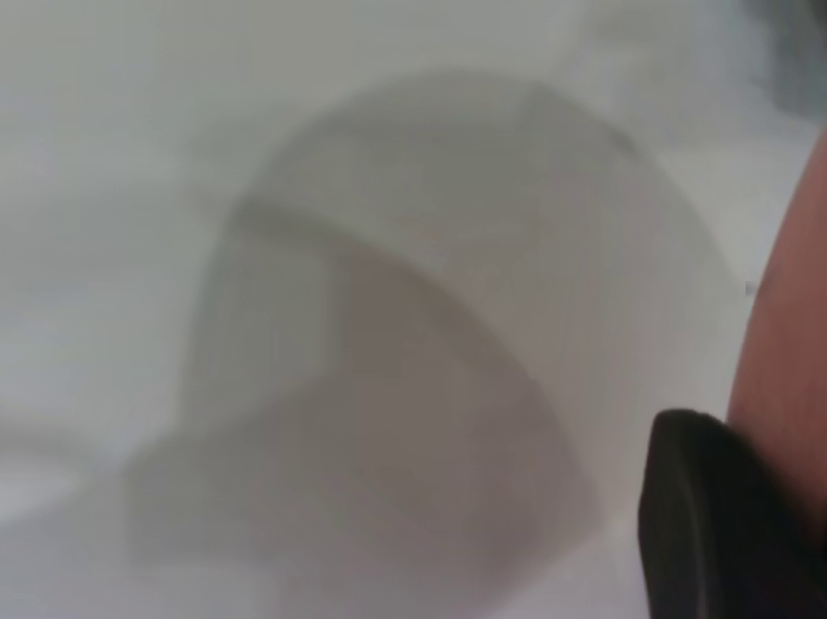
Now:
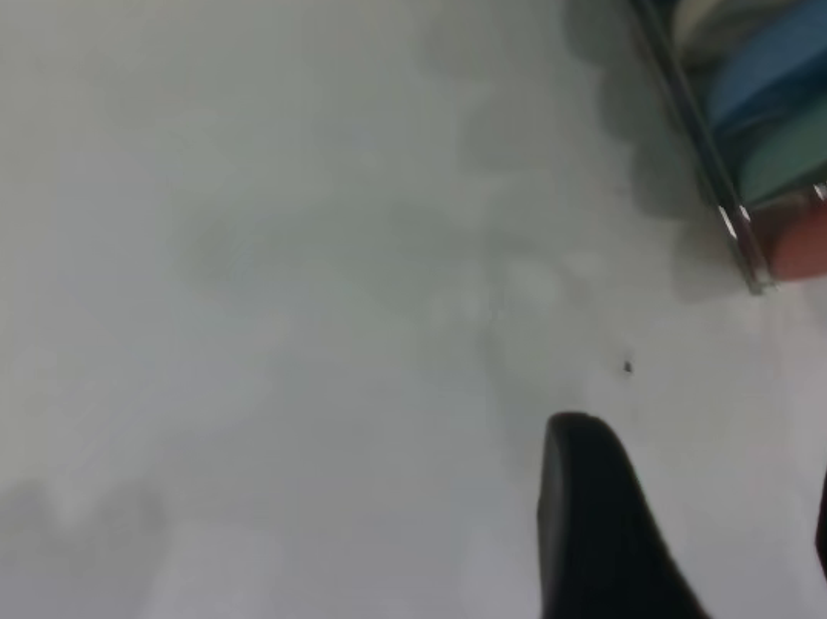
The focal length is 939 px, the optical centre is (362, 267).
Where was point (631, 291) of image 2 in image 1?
[753, 196]
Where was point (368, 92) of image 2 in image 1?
out of view
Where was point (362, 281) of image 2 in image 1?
[439, 163]
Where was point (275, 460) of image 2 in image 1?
[328, 380]
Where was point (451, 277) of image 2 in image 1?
[546, 165]
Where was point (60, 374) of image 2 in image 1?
[52, 254]
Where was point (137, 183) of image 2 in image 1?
[158, 11]
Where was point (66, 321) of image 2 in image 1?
[61, 186]
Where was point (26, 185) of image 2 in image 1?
out of view
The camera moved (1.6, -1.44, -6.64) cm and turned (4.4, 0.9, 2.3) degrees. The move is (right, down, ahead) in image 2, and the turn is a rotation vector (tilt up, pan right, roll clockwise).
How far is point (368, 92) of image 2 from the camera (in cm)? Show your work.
Same point in image 1: out of view, so can't triangulate
Depth ~ 34.8 cm
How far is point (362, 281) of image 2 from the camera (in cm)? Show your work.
Same point in image 1: (439, 163)
Lens distortion: small
Without the rotation = (439, 163) rotated by (-4.4, -0.9, -2.3) degrees = (421, 233)
Disparity in x = 421 - 362 = 59 px
Pixels from centre = 421 - 362 = 59 px
Depth = (focal length * move right - pixels from centre * move ahead) / disparity = (939 * 1.6 - 59 * (-6.64)) / 59 = (1502.4 - (-391.76)) / 59 = 1894.16 / 59 = 32.1 cm
